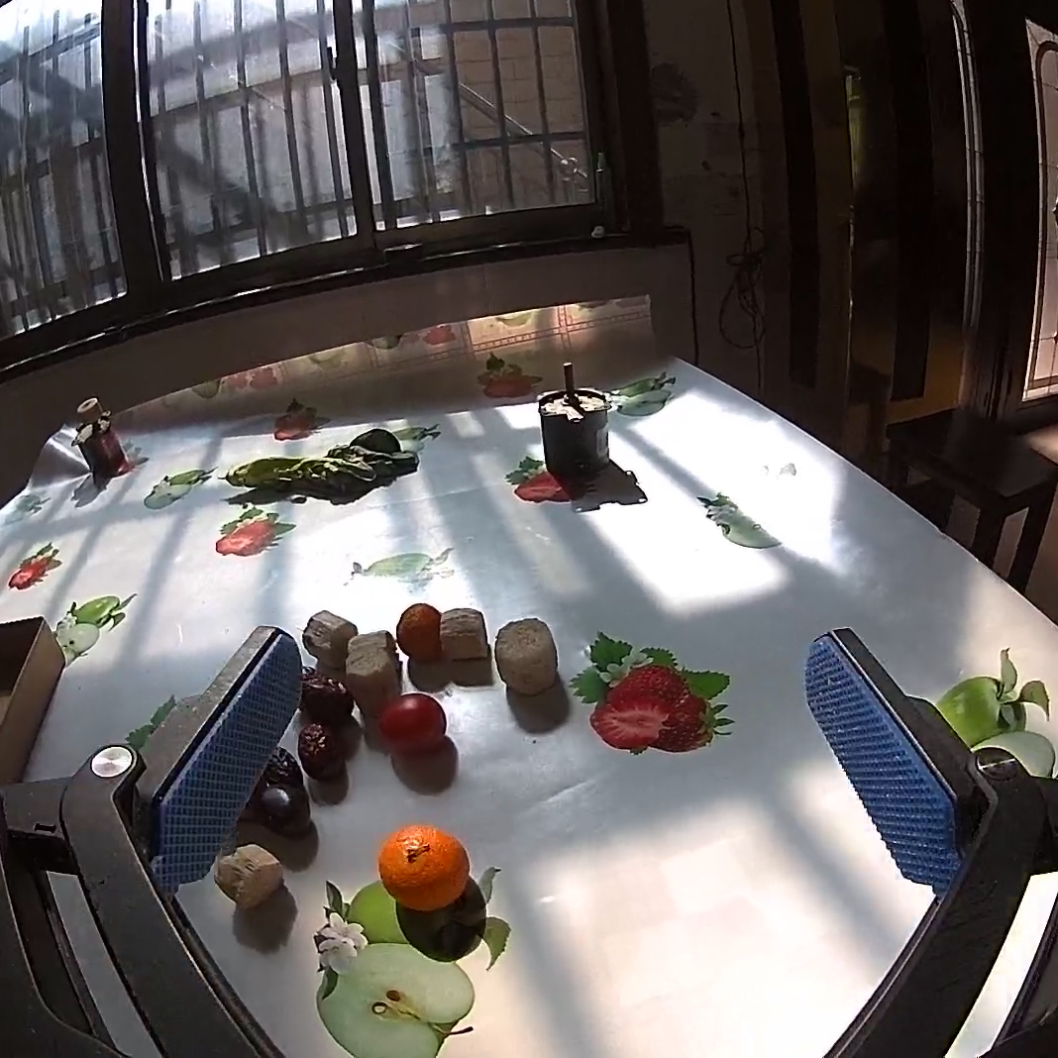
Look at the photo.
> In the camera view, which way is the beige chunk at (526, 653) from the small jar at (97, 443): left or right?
Right
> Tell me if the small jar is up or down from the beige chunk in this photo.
Up
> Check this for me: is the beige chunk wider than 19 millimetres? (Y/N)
Y
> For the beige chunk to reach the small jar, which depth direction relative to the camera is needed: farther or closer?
Farther
